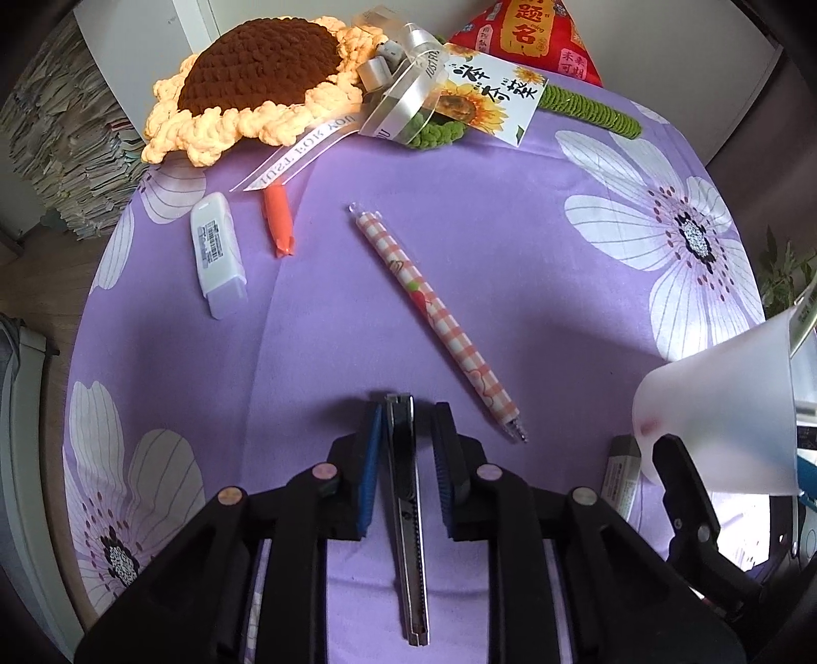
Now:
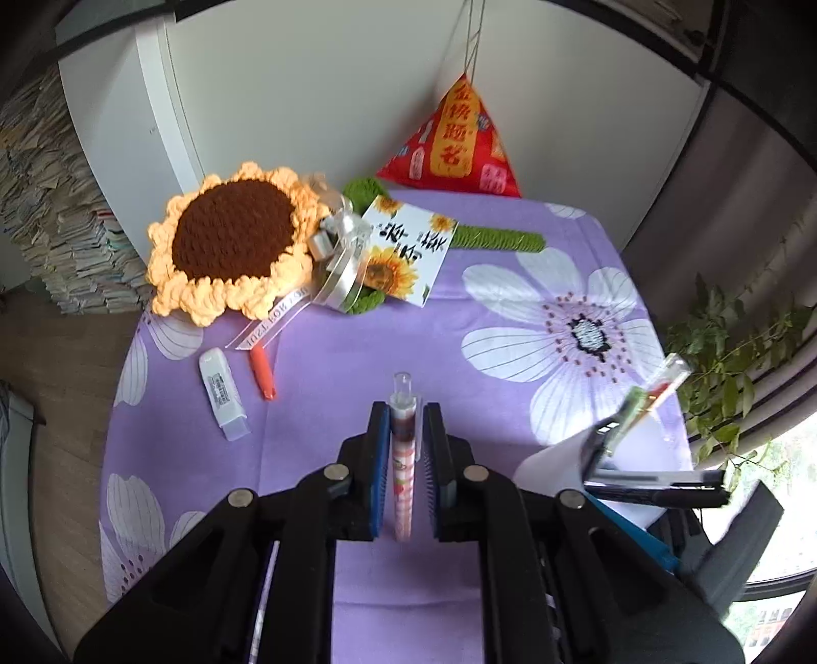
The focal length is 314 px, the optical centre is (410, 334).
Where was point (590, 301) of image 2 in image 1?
[691, 204]
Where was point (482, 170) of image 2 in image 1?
[561, 53]
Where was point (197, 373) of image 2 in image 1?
[187, 227]
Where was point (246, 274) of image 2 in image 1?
[271, 99]
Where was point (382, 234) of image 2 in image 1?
[456, 71]
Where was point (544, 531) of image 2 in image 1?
on the gripper
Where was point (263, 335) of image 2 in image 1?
[285, 169]
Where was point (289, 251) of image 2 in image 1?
[332, 79]
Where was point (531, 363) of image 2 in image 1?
[644, 249]
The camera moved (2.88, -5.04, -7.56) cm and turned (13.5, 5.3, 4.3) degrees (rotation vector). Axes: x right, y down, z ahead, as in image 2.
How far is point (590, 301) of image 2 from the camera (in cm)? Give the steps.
Match in image 1: (691, 204)
Lens distortion: too large to triangulate
Depth by eye ≈ 29.3 cm
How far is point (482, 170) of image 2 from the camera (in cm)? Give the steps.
Match in image 1: (561, 53)
Lens distortion: too large to triangulate
Depth by eye ≈ 37.6 cm
